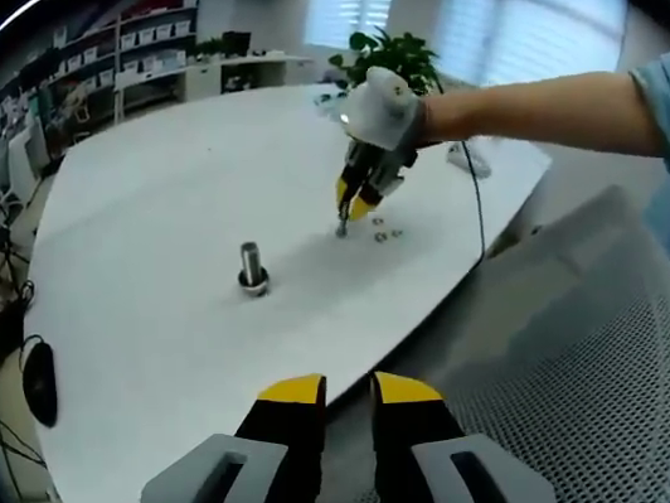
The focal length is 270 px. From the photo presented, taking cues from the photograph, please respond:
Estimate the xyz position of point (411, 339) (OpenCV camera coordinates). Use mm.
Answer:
(93, 108, 306)

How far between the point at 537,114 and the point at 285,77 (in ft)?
11.544

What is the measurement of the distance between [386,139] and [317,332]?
0.707ft

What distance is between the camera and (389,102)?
203 mm

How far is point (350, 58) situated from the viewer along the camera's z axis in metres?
2.722

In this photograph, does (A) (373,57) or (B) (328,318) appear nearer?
(B) (328,318)

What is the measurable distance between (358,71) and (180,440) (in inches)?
42.46

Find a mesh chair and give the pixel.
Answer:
[579, 366]

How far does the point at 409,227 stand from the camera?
0.441 m

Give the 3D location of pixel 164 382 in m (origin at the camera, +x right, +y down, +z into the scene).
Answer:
(-0.181, 0.136, 0.214)

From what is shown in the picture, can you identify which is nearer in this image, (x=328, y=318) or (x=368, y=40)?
(x=328, y=318)

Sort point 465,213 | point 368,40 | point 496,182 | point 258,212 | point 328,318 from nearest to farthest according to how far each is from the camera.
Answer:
1. point 328,318
2. point 258,212
3. point 465,213
4. point 496,182
5. point 368,40

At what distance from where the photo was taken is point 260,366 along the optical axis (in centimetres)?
25.0

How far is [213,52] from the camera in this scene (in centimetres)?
253.2

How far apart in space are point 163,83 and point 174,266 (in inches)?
191.25

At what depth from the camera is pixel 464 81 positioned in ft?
6.137

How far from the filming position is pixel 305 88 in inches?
45.53

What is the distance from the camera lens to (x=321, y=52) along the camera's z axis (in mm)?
2965
